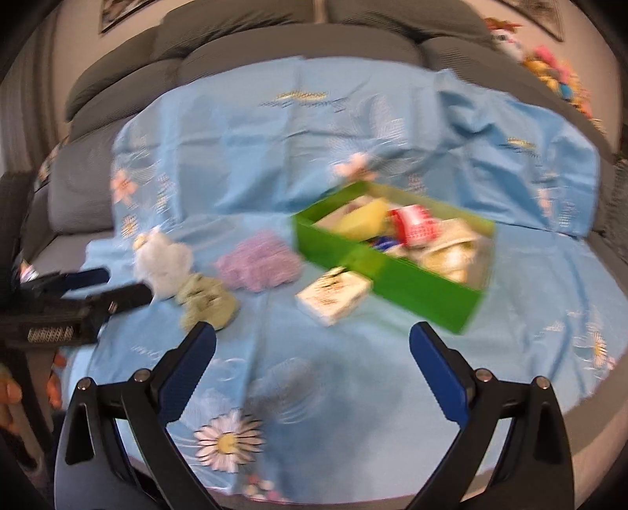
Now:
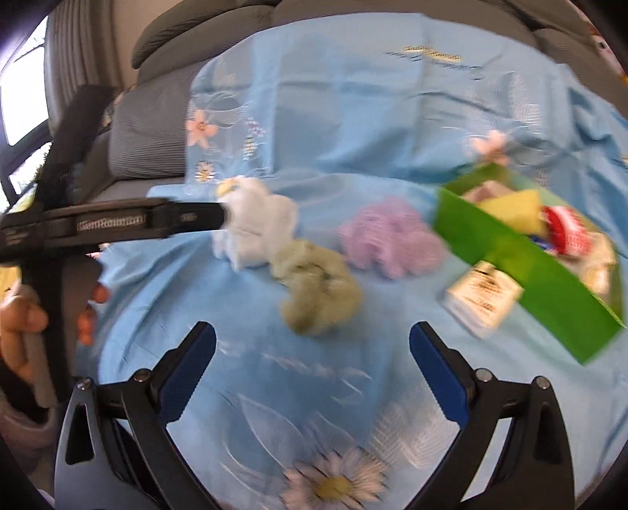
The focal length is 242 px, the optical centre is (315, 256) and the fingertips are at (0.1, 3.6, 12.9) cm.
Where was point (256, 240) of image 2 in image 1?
[165, 279]
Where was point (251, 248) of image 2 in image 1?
[163, 284]
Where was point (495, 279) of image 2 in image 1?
[341, 279]
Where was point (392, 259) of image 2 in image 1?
[251, 279]
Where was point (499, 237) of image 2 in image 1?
[347, 245]
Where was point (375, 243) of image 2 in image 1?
[237, 269]
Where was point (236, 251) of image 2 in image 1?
[154, 288]
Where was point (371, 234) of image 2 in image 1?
[235, 263]
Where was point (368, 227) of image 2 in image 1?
[233, 259]
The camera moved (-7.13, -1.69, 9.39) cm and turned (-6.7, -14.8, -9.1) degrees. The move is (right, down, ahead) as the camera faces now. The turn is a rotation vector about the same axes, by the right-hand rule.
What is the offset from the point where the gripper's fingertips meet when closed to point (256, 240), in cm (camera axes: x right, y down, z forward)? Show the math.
In image 1: (165, 279)
Lens distortion: too large to triangulate
Estimated depth: about 25.2 cm
Right of the camera: about -6.3 cm
Down from the camera: about -1.7 cm
Offset = (right, down, depth) - fingertips = (-6.3, -1.7, 25.2) - (0.1, 3.6, 12.9) = (-6.4, -5.3, 12.3) cm
Would the fingertips close on that exact spot? no
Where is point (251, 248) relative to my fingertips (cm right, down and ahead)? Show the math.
In image 1: (163, 284)
Lens distortion: too large to triangulate
Estimated depth: about 25.2 cm
Right of the camera: about -6.8 cm
Down from the camera: about -0.9 cm
Offset = (right, down, depth) - fingertips = (-6.8, -0.9, 25.2) - (0.1, 3.6, 12.9) = (-6.9, -4.5, 12.3) cm
Would the fingertips close on that exact spot? no
